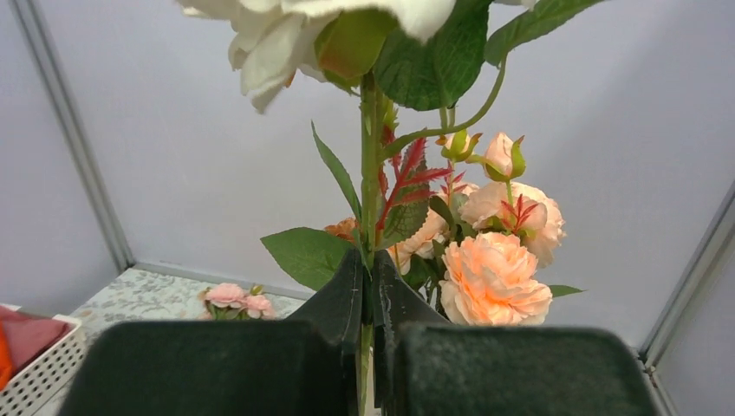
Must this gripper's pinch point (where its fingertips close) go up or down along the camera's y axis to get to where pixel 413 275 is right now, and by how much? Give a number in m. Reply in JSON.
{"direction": "down", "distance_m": 0.032}

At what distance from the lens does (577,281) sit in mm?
697

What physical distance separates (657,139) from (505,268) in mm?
482

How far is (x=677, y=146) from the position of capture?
1.799 ft

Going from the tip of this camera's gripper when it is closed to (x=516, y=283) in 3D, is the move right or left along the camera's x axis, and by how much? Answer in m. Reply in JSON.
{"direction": "right", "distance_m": 0.094}

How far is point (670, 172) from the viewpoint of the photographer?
0.567m

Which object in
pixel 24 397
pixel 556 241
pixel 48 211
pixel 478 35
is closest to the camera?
pixel 478 35

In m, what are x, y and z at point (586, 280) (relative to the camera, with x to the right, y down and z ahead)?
(0.400, 0.126, 0.693)

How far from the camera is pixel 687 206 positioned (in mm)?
586

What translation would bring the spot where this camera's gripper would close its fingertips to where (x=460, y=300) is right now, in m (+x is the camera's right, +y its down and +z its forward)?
(0.059, 0.039, 0.094)

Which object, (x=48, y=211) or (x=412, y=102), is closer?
(x=412, y=102)

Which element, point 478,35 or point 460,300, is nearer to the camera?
point 478,35

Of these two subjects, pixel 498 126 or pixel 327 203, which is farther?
pixel 327 203

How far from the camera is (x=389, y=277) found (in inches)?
4.31

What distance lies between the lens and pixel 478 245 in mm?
257

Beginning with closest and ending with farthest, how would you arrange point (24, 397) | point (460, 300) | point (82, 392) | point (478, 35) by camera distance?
point (82, 392), point (478, 35), point (460, 300), point (24, 397)

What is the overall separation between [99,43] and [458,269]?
0.773 meters

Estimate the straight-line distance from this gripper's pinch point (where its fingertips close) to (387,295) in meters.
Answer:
0.054

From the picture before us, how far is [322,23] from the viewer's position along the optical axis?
81 mm

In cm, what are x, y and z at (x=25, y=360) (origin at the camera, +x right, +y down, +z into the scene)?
(-53.6, 22.9, 57.6)

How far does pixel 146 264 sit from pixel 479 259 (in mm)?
919

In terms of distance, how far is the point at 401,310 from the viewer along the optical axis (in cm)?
8.5

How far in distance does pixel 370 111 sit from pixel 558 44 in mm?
533

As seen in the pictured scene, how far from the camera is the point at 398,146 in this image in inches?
4.69

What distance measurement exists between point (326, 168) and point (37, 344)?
55.1 cm

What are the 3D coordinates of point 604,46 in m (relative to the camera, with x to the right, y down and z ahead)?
(0.323, -0.230, 0.513)

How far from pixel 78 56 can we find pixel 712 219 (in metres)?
1.135
